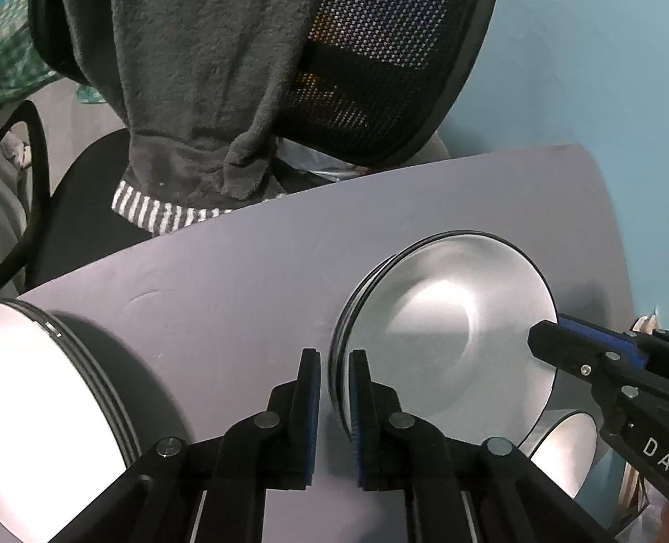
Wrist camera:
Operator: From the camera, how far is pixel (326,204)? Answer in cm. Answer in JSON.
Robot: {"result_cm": 19.1}
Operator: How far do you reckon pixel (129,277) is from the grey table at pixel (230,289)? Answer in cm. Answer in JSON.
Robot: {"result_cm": 6.4}
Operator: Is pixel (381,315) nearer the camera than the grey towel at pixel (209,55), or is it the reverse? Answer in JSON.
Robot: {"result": "pixel (381,315)"}
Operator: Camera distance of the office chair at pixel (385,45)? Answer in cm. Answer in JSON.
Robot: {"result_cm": 19.4}
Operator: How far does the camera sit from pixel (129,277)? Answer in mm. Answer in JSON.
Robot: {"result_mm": 159}
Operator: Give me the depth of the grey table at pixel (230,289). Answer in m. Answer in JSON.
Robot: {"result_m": 0.174}
